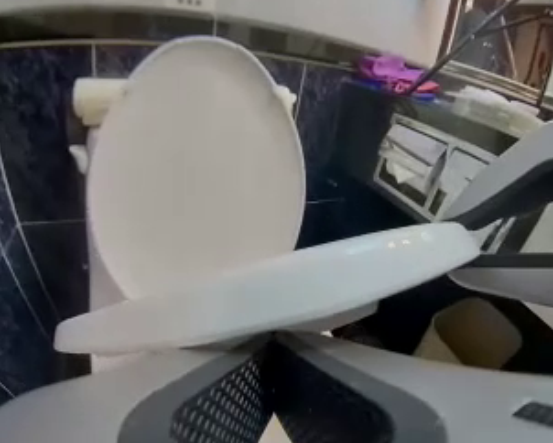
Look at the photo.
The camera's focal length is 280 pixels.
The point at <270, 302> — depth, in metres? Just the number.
0.088
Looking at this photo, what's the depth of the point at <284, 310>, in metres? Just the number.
0.087
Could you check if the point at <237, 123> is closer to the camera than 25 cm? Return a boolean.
false
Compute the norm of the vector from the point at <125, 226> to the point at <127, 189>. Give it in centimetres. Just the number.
5.8
